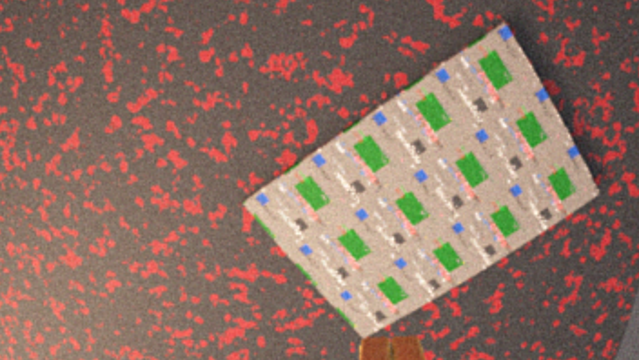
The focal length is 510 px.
1. distance camera the book at (427,186)
Its depth is about 37.5 centimeters.
2. Has pixel (472,110) got more than 78 centimeters of space between it and the camera? Answer yes or no.
No
3. i need the depth for pixel (240,220)
I'd say 40.7 centimeters.
4. how far away is pixel (157,330) from the camera in this shot
Approximately 45.9 centimeters.
